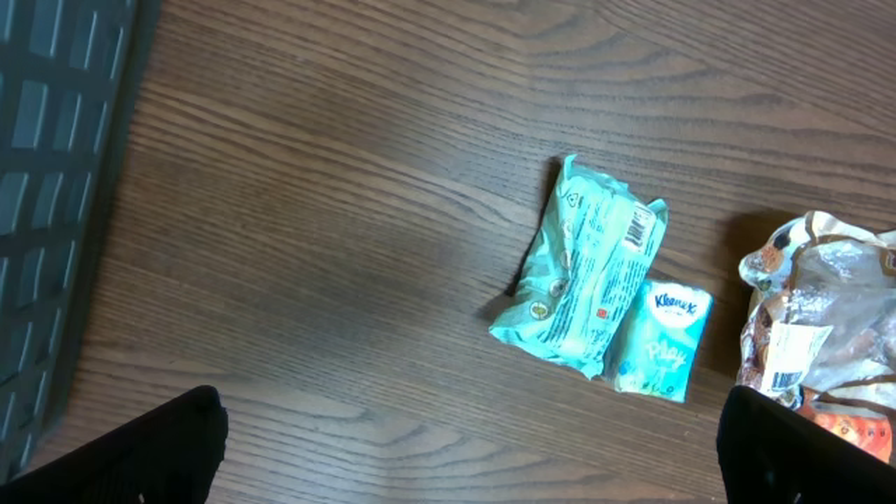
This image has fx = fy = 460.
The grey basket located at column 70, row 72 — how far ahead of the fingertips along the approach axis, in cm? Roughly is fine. About 13 centimetres
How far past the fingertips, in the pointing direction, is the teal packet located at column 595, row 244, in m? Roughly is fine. About 0.18 metres
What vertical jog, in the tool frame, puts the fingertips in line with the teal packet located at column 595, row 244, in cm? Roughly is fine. 4 centimetres down
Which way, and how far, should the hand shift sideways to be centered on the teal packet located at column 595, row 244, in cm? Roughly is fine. 9 centimetres to the right
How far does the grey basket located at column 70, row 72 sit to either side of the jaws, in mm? 160 millimetres to the left
